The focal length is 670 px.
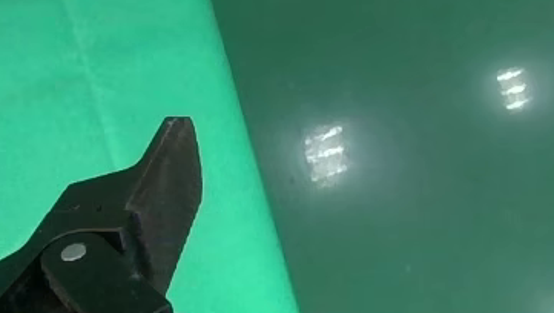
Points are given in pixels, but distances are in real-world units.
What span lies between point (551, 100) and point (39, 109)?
0.552m

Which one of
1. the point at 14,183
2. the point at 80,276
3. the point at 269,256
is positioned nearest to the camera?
the point at 80,276

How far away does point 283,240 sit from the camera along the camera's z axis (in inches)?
21.09

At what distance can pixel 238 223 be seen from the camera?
20.32 inches

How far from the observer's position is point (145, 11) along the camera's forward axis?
490 millimetres

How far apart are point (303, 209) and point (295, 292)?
6.5cm

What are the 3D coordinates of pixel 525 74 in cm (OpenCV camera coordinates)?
(27.8, -9.1, 71.5)

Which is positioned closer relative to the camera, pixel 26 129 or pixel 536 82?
pixel 26 129

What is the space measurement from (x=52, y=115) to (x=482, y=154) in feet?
1.354

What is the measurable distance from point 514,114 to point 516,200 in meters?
0.093

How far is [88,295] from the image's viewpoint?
0.097 meters

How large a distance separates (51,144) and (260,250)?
170 mm

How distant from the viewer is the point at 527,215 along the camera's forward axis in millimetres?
700

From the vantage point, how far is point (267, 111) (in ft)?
1.759

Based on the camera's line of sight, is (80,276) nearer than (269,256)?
Yes

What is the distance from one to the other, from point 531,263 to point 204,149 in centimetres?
39.6

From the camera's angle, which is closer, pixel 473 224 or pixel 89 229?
pixel 89 229

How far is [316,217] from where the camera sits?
1.810ft

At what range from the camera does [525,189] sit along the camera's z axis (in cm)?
70.1

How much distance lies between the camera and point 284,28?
0.547 m

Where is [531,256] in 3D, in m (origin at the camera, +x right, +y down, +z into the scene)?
(0.274, 0.108, 0.700)

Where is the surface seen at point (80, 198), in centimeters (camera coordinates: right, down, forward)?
(-3.3, 0.7, 12.1)

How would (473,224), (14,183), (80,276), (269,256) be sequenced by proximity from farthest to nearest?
(473,224) > (269,256) > (14,183) > (80,276)
